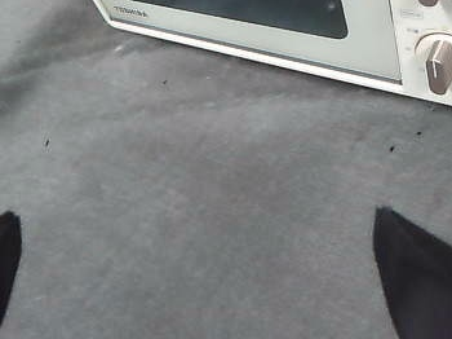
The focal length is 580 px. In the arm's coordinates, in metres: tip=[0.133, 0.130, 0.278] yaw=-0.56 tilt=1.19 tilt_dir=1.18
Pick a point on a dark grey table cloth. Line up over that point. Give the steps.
Dark grey table cloth: at (199, 183)
Where the gripper would land: below the picture
Error right in the picture ≈ -0.097 m
Error up in the picture ≈ 0.204 m
Picture right, in the arm's axes = (cos(yaw), sin(yaw)) = (cos(-0.56), sin(-0.56)) = (0.847, -0.531)
Picture up, in the arm's axes = (-sin(yaw), cos(yaw)) = (0.531, 0.847)
Move = error right * picture right + error up * picture up = -0.097 * (0.847, -0.531) + 0.204 * (0.531, 0.847) = (0.026, 0.224) m
Goal = tip + move = (0.133, 0.130) + (0.026, 0.224) = (0.159, 0.354) m
Length of the move = sqrt(0.026^2 + 0.224^2) = 0.226 m
Lined up before moving (within 0.02 m)? 0.226 >= 0.02, so no
